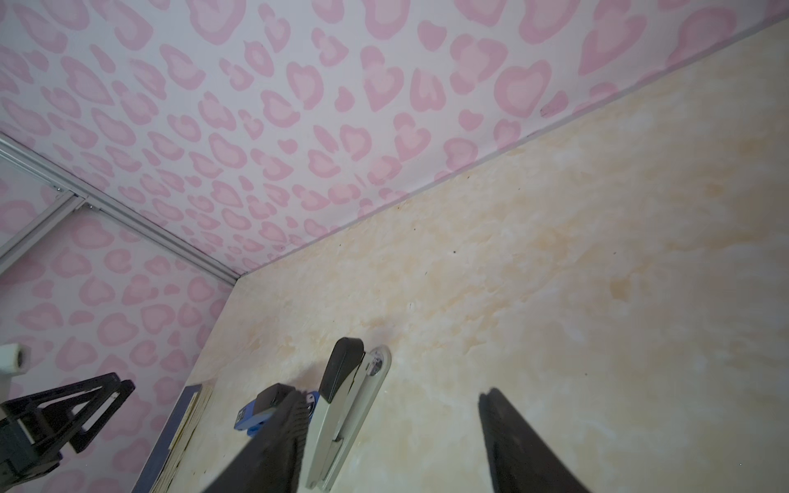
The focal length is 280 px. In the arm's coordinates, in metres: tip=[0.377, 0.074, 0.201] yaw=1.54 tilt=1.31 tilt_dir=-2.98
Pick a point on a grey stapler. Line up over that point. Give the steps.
Grey stapler: pixel (354, 410)
Spot straight below the gripper: (543, 474)
Error right in the image ≈ -0.189 m
Error up in the image ≈ 0.073 m
Image right, in the arm's axes = (cos(yaw), sin(yaw)) = (cos(1.54), sin(1.54)) = (0.031, 1.000)
Image up, in the arm's axes = (-sin(yaw), cos(yaw)) = (-1.000, 0.031)
Move = error right × image right + error up × image up = -0.189 × (0.031, 1.000) + 0.073 × (-1.000, 0.031) = (-0.079, -0.187) m
New position = tip + move = (0.377, 0.074) + (-0.079, -0.187) = (0.298, -0.113) m
Distance to move = √((-0.079)² + (-0.187)²) = 0.203 m
Lined up before moving (within 0.02 m)? 0.203 ≥ 0.02, so no
